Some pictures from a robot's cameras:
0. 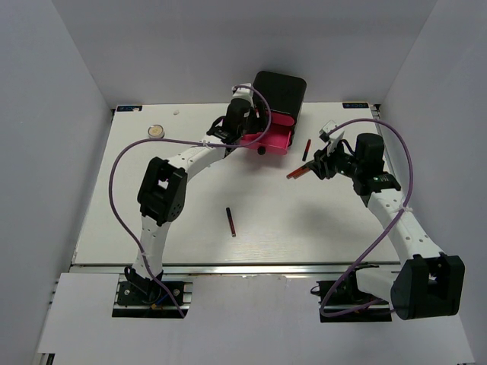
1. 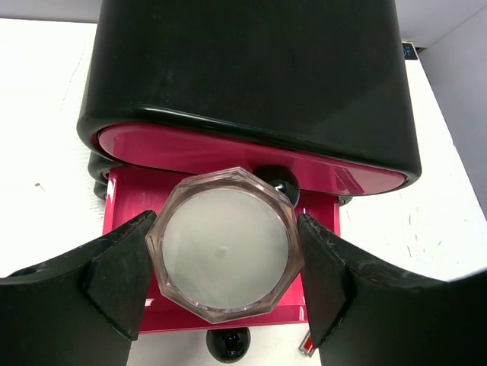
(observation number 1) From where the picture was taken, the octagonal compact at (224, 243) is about 12 centimetres away.
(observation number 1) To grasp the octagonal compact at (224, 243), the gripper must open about 6 centimetres.
